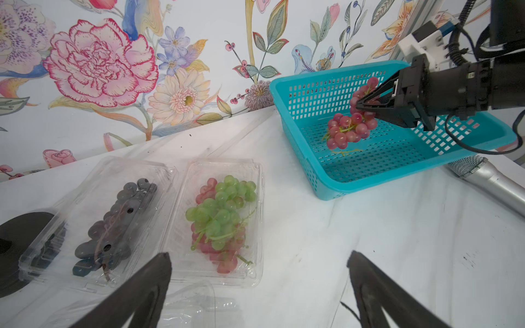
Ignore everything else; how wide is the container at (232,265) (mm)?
Looks like 155mm.

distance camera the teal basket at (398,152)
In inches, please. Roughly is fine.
Roughly 16in.

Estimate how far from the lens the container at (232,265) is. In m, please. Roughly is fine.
It's 0.26m away.

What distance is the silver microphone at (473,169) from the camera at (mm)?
Somewhere near 336mm.

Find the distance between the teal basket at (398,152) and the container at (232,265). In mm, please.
I'd say 399mm.

